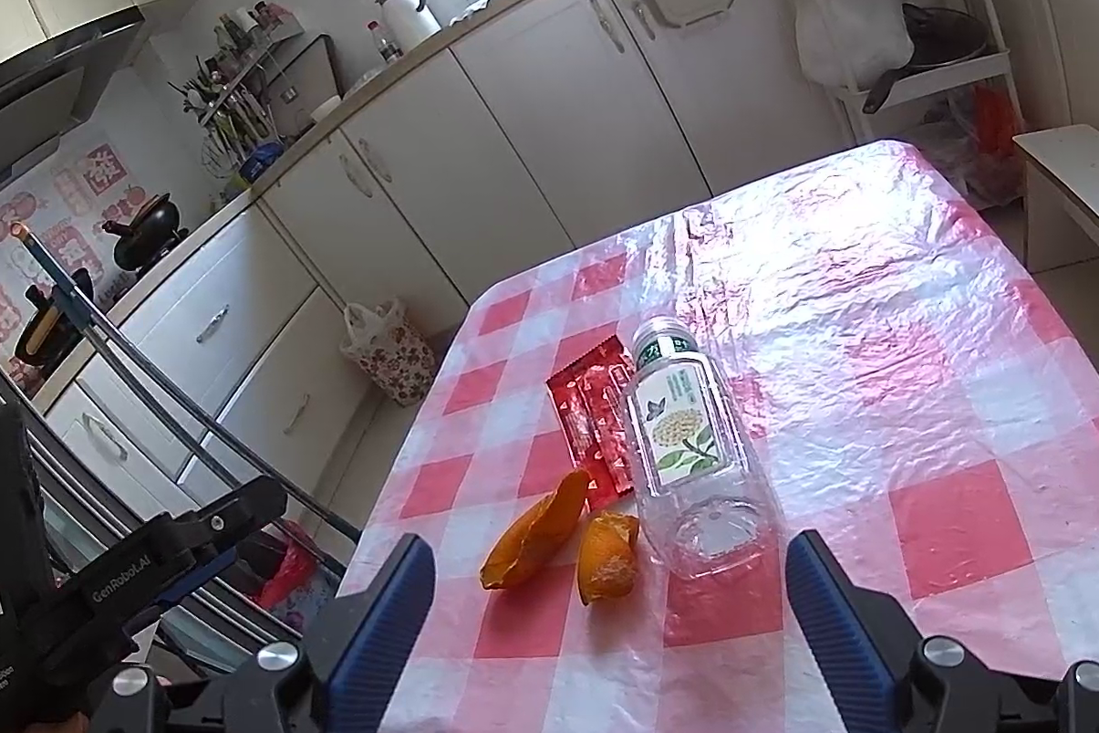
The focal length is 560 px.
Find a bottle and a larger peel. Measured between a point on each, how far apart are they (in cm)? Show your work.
Bottle: pixel (693, 464), depth ~ 23.2 cm
Larger peel: pixel (533, 541), depth ~ 30.0 cm
Offset in the image plane ~ 9.2 cm
Depth offset = 30.0 - 23.2 = 6.8 cm
Distance = sqrt(offset in the image plane**2 + depth offset**2) = sqrt(9.2**2 + 6.8**2) = 11.4 cm
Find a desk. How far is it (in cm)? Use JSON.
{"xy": [976, 445], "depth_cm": 22.5}
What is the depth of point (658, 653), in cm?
23.6
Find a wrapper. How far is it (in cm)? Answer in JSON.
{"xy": [597, 418], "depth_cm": 37.9}
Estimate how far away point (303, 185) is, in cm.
131.6
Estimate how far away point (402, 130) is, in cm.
121.0
